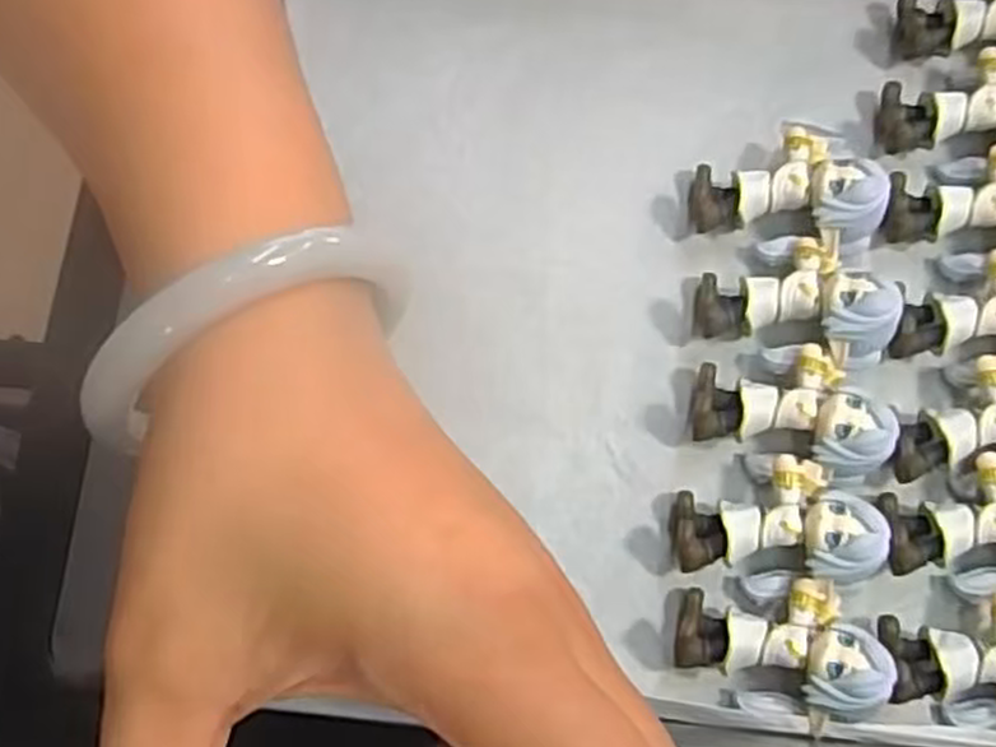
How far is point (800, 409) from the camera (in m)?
0.30
